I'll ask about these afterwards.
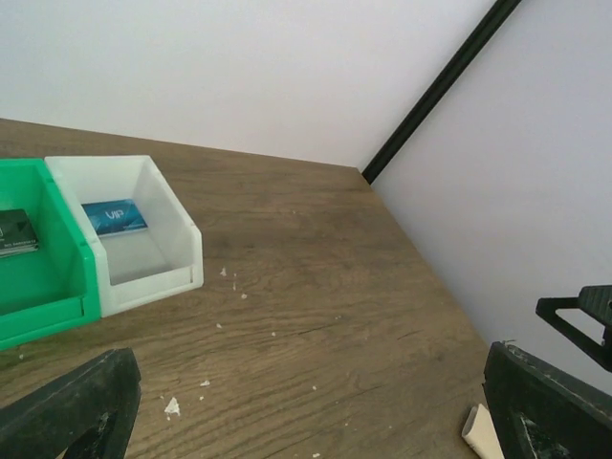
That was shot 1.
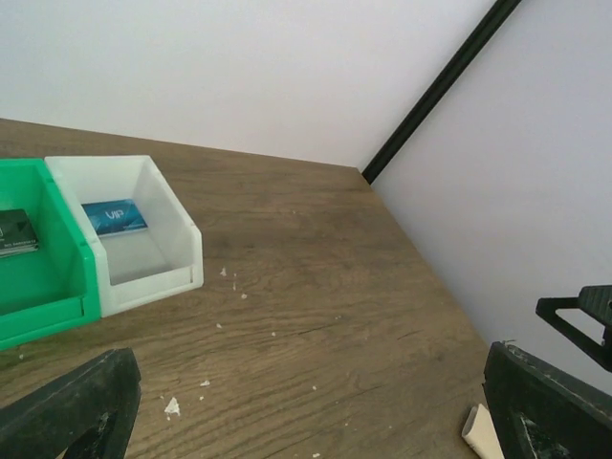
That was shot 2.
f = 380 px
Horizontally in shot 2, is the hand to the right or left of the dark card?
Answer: right
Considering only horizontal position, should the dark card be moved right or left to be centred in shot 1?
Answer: right
